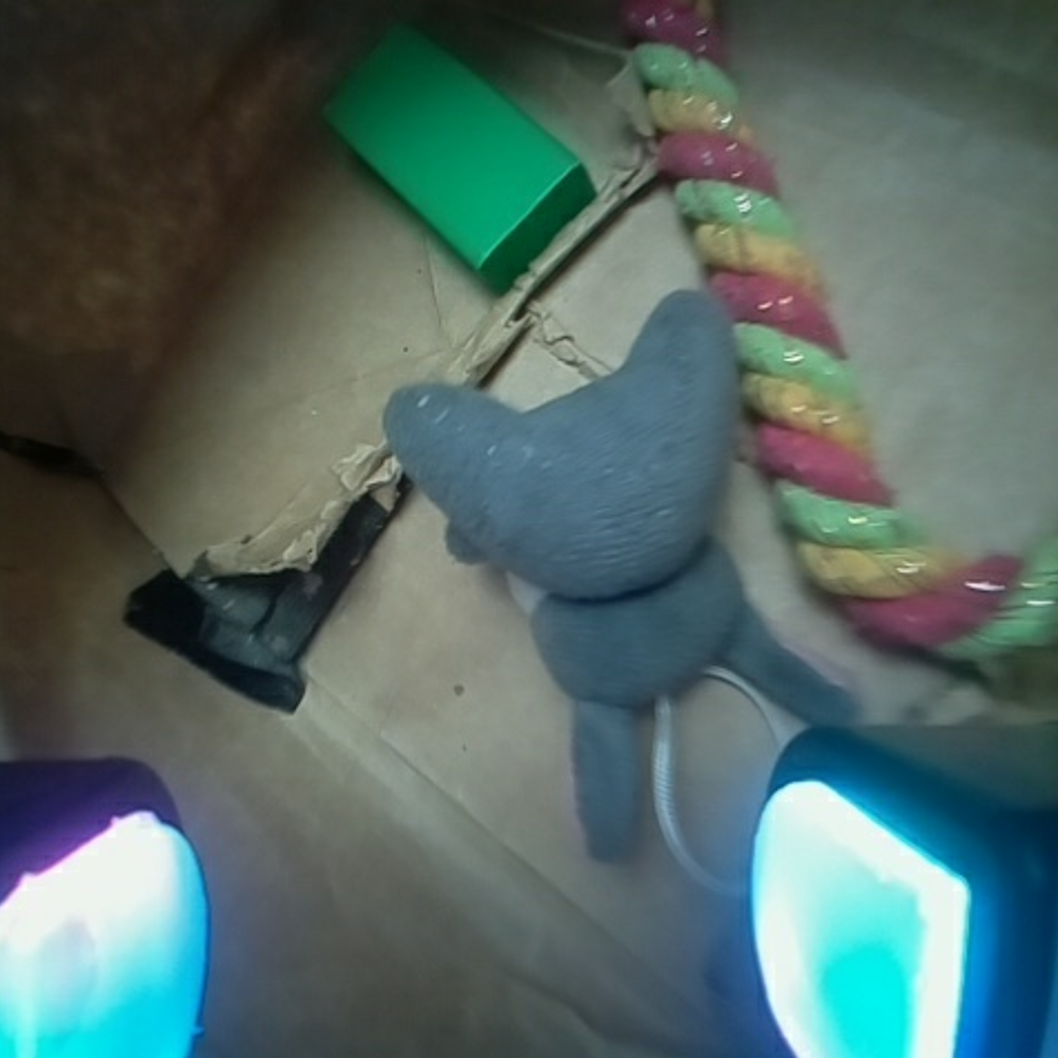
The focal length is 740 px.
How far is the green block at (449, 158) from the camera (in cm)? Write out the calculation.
True size ≈ 2.9 cm
Edge pixels: (407, 202), (507, 101)
Size in the image = √((507 − 407)² + (202 − 101)²) = 142 px
Distance = focal length × true size ÷ size in the image = 740 × 2.9 ÷ 142 = 15.1 cm
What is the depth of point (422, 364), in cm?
16.6
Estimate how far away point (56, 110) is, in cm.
15.6
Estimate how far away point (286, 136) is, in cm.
18.9
